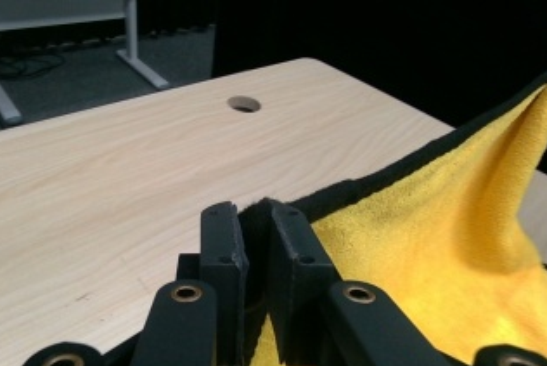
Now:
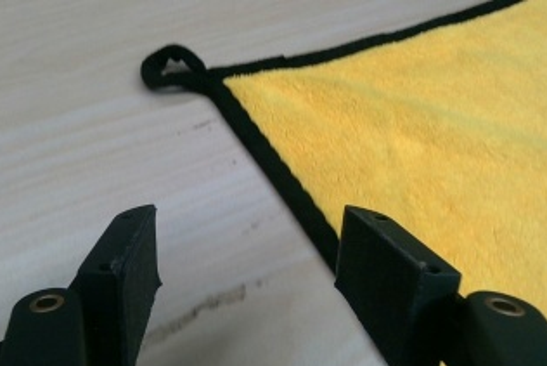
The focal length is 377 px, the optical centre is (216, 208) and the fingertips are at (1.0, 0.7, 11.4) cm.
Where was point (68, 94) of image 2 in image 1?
out of view
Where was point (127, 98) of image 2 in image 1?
[32, 285]
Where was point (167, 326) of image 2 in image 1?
out of view
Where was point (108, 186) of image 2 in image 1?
[15, 350]
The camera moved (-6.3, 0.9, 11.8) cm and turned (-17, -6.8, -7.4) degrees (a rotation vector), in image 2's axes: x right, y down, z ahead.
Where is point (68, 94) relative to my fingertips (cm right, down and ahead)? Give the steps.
Match in image 1: out of view, so can't triangulate
Depth ~ 18.7 cm
Right of the camera = (x - centre x) * depth / focal length = (68 - 216) * 18.7 / 377 = -7.3 cm
Down from the camera = (y - centre y) * depth / focal length = (94 - 208) * 18.7 / 377 = -5.7 cm
Offset = (right, down, depth) - fingertips = (-7.3, -5.7, 18.7) - (1.0, 0.7, 11.4) = (-8.3, -6.4, 7.3) cm
Would the fingertips close on that exact spot? no
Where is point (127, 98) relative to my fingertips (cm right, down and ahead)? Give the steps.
Match in image 1: (32, 285)
Lens distortion: small
Without the rotation = (32, 285) rotated by (17, 6.8, 7.4) degrees = (85, 151)
Shift in y = 151 - 98 = 53 px
Pixels from centre = 151 - 208 = -57 px
Depth = (focal length * move down - pixels from centre * move ahead) / shift = (377 * 0.9 - (-57) * 11.8) / 53 = (339.3 - (-672.6)) / 53 = 1011.9 / 53 = 19.1 cm
Right of the camera = (x - centre x) * depth / focal length = (127 - 216) * 19.1 / 377 = -4.5 cm
Down from the camera = (y - centre y) * depth / focal length = (98 - 208) * 19.1 / 377 = -5.6 cm
Offset = (right, down, depth) - fingertips = (-4.5, -5.6, 19.1) - (1.0, 0.7, 11.4) = (-5.5, -6.3, 7.7) cm
Would the fingertips close on that exact spot? no
